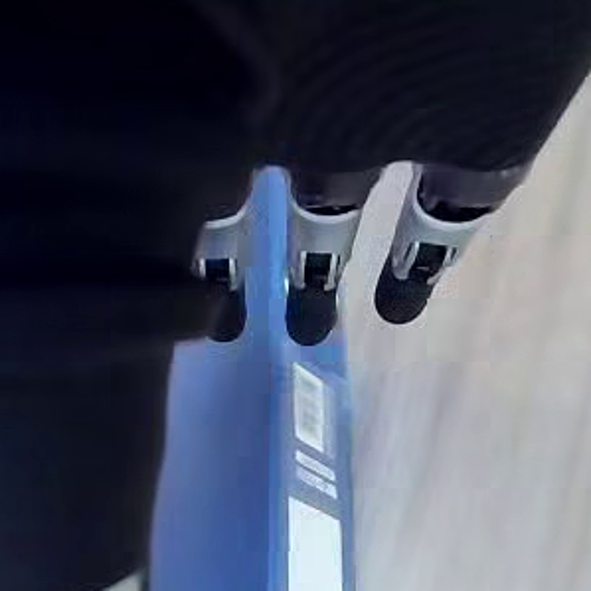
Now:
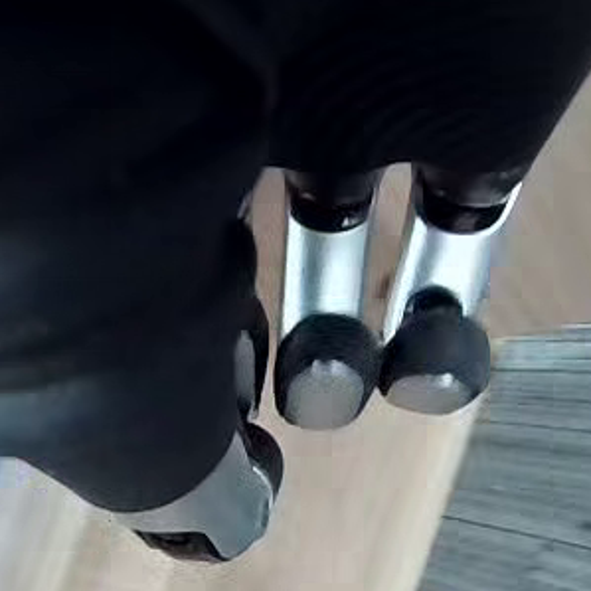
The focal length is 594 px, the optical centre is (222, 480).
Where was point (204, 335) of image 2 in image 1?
on the gripper
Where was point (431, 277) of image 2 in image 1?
moved
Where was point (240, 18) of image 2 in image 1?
on the gripper
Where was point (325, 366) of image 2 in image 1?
moved
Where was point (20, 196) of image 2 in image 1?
on the gripper
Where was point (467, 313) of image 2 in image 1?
moved
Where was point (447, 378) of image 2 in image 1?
moved
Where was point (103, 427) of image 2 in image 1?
on the gripper
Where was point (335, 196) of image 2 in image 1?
on the gripper
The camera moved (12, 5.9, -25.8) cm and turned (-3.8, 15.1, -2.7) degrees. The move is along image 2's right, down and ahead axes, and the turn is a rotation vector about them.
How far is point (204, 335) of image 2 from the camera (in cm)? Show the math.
Match in image 1: it moves with the camera, so can't triangulate
Depth: about 6.6 cm
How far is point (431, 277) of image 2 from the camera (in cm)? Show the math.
Match in image 1: it moved, so can't triangulate
Depth: about 12.5 cm
